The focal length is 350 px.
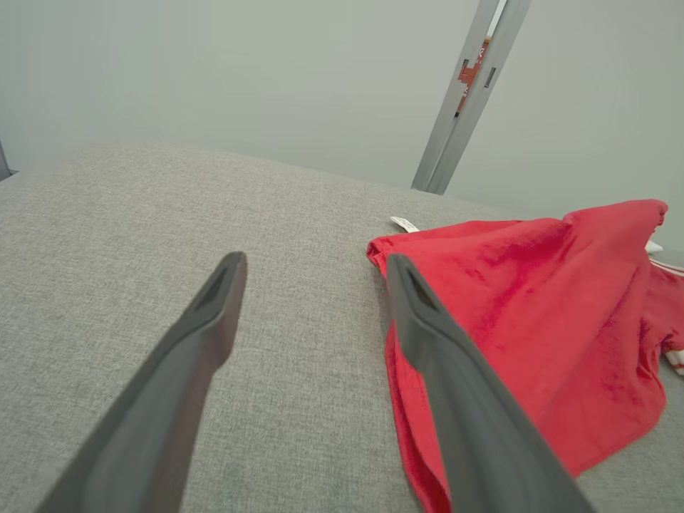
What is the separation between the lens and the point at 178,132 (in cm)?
69.6

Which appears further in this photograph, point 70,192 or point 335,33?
point 335,33

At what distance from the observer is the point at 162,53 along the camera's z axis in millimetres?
607

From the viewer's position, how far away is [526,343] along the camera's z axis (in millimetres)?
239

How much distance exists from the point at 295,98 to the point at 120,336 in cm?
58.8

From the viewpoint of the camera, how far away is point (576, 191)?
757 mm

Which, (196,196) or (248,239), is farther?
(196,196)

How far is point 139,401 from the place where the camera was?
60mm

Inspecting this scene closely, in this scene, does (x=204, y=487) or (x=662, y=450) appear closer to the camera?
(x=204, y=487)

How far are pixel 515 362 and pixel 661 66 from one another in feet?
2.33

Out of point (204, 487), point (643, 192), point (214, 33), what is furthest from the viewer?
point (643, 192)

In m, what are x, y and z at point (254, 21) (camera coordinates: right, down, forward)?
(-0.153, -0.416, 0.579)

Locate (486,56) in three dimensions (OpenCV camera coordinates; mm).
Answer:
(253, -351, 615)

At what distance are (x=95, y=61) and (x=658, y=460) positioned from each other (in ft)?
3.05

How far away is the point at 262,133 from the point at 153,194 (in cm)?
44.2

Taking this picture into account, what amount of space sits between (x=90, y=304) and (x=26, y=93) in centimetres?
78.5

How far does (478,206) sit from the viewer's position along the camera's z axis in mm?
445

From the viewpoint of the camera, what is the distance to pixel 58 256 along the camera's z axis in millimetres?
221

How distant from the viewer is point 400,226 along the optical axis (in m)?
0.35

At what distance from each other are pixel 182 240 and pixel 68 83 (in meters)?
0.67

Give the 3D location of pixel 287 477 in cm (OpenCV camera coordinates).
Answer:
(-2.5, 10.2, 16.0)

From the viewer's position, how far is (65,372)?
6.53 inches

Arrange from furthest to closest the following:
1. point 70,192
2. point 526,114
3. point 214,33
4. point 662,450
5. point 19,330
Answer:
1. point 526,114
2. point 214,33
3. point 70,192
4. point 662,450
5. point 19,330
